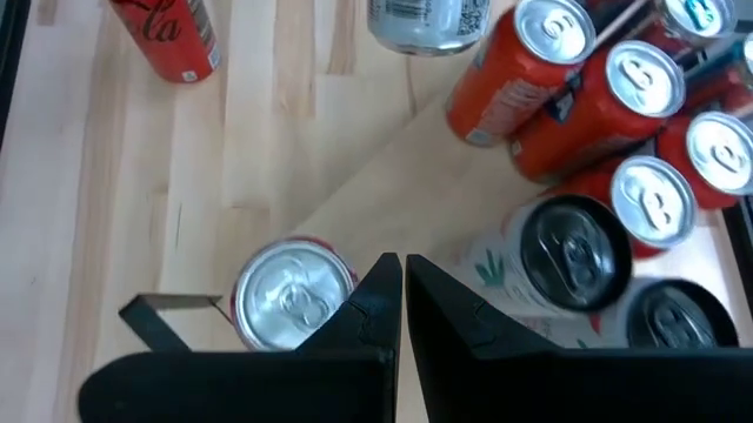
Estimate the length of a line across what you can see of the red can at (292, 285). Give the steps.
True size ≈ 5.8 cm
Opposite edges: (241, 337), (330, 248)
Apparent size = √((330 - 241)² + (337 - 248)²) = 126 px
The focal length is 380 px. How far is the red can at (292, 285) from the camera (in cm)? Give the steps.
Distance = focal length · true size / apparent size = 380 · 5.8 / 126 = 17.5 cm
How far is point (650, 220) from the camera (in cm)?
21.4
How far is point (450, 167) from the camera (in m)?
0.34
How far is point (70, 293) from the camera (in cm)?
31.4
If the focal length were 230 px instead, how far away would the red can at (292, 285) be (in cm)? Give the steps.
Distance = focal length · true size / apparent size = 230 · 5.8 / 126 = 10.6 cm
